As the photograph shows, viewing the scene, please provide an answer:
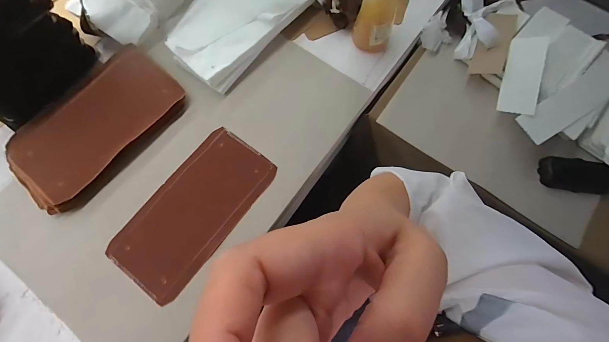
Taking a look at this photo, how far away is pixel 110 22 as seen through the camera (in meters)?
0.492

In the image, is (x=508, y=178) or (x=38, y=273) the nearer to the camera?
(x=38, y=273)

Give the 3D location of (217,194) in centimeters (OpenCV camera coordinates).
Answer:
(-13.9, 3.7, 48.1)

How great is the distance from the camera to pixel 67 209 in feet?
1.436

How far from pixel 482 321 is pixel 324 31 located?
19.19 inches

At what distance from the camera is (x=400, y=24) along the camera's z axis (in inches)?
22.27

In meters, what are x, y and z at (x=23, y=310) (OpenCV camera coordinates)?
(-0.380, 0.189, 0.400)

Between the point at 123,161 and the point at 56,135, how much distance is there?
10.8 centimetres

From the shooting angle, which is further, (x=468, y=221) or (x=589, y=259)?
(x=589, y=259)

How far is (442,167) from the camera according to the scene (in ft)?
1.696

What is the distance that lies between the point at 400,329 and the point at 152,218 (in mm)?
437

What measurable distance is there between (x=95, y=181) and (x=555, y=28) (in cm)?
78.0

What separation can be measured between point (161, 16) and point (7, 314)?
513 millimetres

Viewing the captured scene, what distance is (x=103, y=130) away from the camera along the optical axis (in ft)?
1.494

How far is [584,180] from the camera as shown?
530 millimetres

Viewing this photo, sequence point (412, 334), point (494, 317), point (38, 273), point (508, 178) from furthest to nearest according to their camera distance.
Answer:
point (508, 178)
point (38, 273)
point (494, 317)
point (412, 334)

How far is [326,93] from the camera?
516 millimetres

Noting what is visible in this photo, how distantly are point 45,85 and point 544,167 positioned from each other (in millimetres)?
829

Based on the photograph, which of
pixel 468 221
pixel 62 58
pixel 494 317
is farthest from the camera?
pixel 62 58

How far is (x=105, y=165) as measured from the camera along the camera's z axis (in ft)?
1.471

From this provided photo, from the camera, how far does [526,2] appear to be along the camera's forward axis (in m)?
0.629

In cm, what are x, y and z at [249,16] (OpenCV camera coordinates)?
(-9.5, -26.5, 50.9)

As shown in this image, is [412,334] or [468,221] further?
[468,221]
